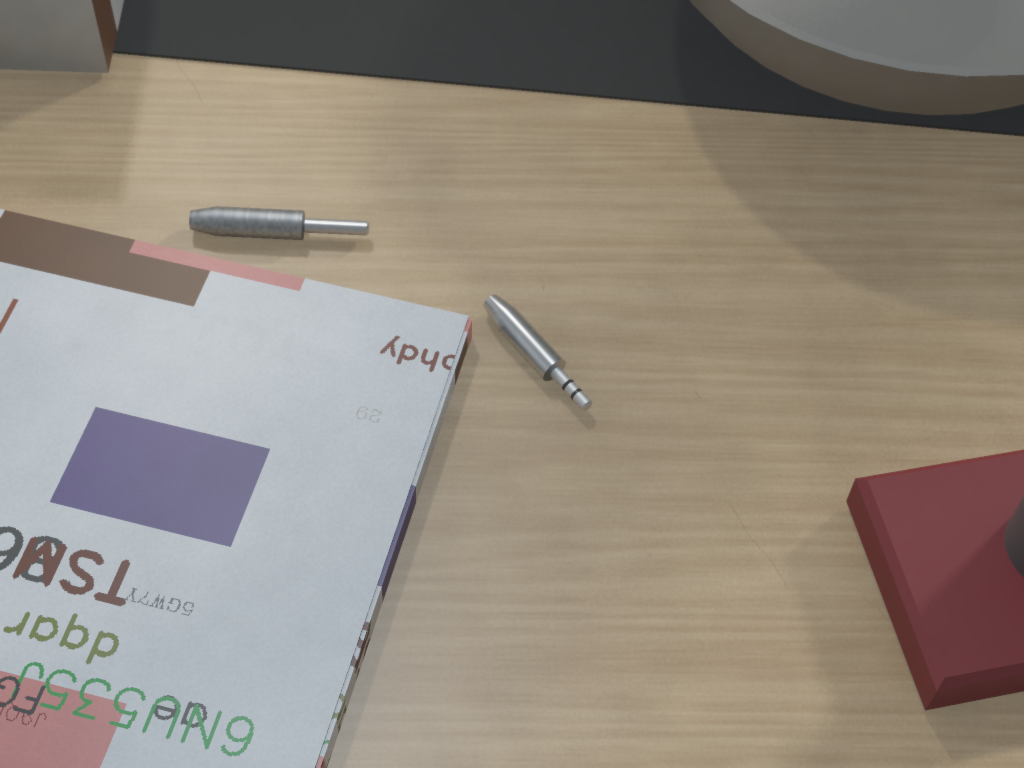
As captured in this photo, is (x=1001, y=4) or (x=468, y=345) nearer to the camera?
(x=468, y=345)

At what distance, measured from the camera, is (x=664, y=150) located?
0.47 metres

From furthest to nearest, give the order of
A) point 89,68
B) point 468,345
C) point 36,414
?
1. point 89,68
2. point 468,345
3. point 36,414

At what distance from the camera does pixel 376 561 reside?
385 millimetres

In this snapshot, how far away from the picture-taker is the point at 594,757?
0.37 meters

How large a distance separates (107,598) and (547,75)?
207 mm

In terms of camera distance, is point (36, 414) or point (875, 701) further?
point (36, 414)

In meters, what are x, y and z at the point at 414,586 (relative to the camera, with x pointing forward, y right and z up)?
(0.392, -0.023, -0.049)

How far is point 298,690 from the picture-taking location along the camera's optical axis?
0.37m

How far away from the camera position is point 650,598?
39.2cm

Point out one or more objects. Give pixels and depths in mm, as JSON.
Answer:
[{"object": "plug", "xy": [268, 223], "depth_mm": 444}]

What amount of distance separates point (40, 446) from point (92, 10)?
13.5cm

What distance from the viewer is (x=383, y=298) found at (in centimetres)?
42.8

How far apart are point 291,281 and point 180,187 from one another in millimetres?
53

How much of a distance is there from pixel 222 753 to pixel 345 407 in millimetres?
94

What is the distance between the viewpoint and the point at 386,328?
16.64 inches

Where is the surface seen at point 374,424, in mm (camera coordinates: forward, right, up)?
(406, -34, -10)

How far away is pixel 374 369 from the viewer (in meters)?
0.41
